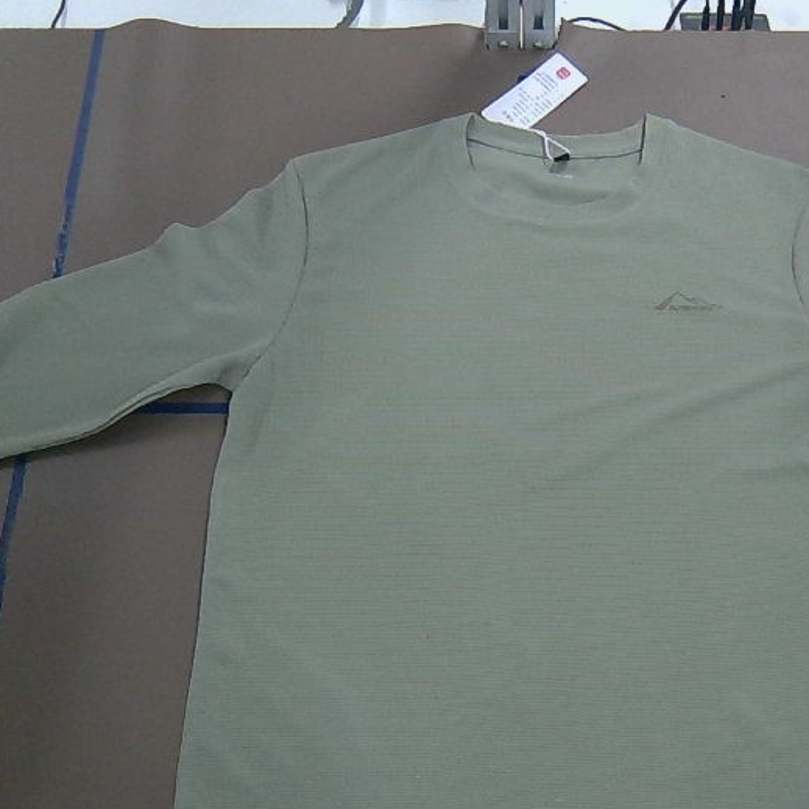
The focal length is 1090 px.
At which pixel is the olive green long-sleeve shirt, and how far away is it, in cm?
(544, 565), 85.2 cm
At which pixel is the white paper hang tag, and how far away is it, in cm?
(540, 91), 101.3 cm
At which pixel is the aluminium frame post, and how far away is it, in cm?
(519, 13), 98.7 cm
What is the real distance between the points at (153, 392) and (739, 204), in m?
0.529
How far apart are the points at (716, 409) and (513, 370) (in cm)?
17.1
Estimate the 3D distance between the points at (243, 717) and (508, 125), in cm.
57.6
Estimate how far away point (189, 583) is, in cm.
84.7
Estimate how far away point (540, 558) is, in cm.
85.2
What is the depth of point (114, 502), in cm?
86.5
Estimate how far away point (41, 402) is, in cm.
89.3
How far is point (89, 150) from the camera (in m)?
0.983
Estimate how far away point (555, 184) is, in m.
0.973
